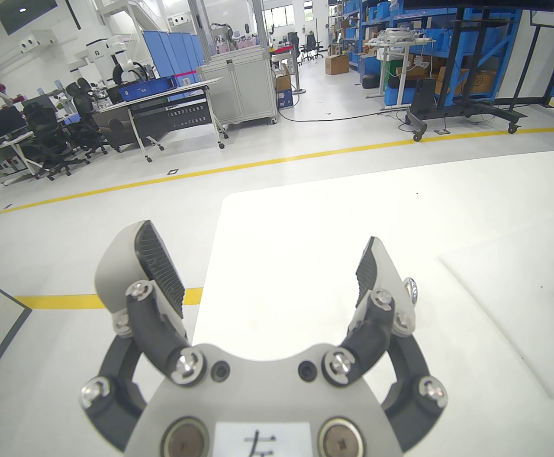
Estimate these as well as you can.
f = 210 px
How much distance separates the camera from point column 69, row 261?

1.60m

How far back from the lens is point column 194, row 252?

1.43m

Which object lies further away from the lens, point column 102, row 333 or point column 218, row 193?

point column 218, row 193

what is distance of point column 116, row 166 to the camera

2.96m

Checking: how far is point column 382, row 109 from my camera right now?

2.67m

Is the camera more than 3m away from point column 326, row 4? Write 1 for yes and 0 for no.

1

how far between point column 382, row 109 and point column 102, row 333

3.63m

